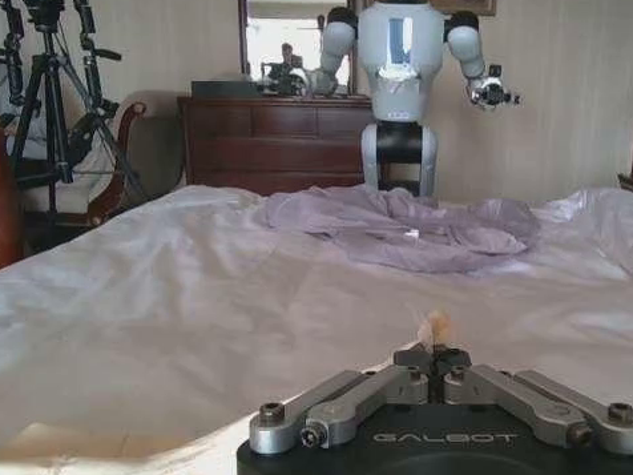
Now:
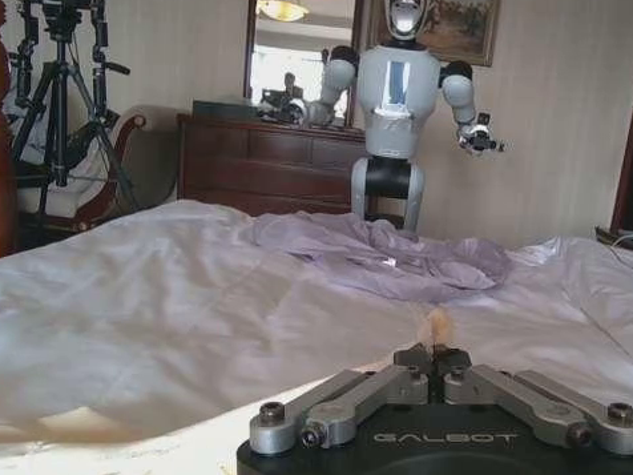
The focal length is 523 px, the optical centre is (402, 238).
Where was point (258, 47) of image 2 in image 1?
[252, 20]
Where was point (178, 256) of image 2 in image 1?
[191, 247]
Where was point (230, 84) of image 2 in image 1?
[228, 61]
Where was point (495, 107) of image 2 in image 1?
[505, 57]
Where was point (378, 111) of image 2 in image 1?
[382, 73]
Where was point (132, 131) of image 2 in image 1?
[133, 119]
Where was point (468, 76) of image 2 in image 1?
[474, 26]
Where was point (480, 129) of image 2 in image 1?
[492, 82]
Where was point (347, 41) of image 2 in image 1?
[343, 4]
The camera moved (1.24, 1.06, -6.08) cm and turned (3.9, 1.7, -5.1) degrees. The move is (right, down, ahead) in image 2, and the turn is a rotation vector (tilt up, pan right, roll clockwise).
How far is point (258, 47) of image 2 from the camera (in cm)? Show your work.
Match in image 1: (252, 20)
Lens distortion: small
Without the rotation = (252, 20) rotated by (-3.9, -1.7, 5.1) degrees = (257, 46)
Shift in x = 257 - 258 = -1 px, too small to triangulate
Estimated depth ≈ 324.1 cm
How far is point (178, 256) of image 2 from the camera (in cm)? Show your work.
Match in image 1: (191, 247)
Lens distortion: small
Without the rotation = (191, 247) rotated by (-3.9, -1.7, 5.1) degrees = (171, 263)
Shift in x = 171 - 178 = -7 px, too small to triangulate
Estimated depth ≈ 101.7 cm
